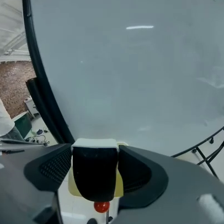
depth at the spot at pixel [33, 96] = 9.2cm
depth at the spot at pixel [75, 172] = 8.2cm
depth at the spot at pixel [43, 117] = 11.2cm
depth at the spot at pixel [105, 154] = 8.7cm
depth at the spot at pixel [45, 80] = 9.2cm
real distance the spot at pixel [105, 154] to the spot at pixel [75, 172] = 4.3cm
